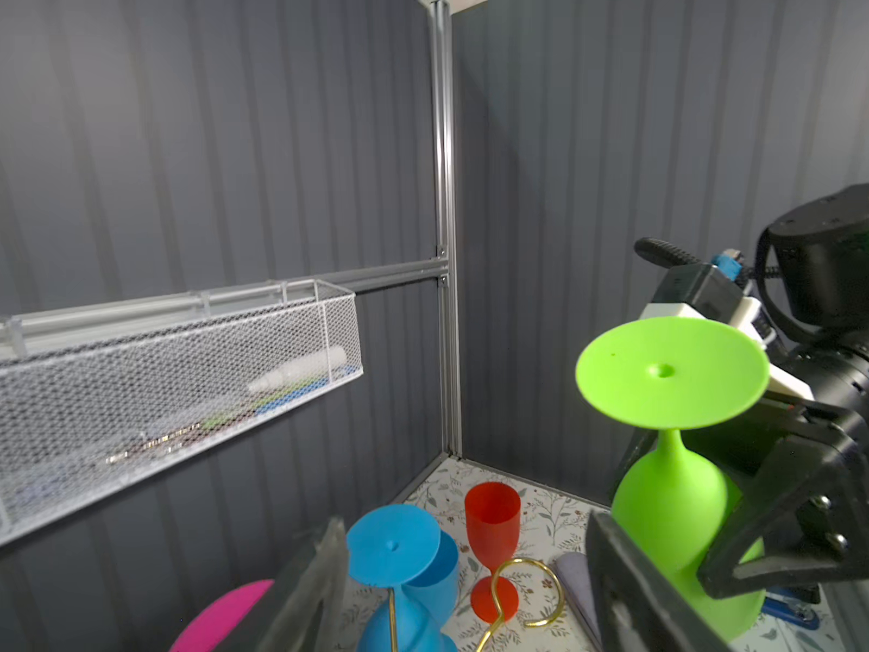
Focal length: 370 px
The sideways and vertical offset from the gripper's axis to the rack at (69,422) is 11.5 inches left and 3.6 inches down.
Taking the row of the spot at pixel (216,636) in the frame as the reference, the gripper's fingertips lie above it.
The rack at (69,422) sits 13.5 inches from the gripper's fingertips.
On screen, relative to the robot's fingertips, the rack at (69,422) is higher.
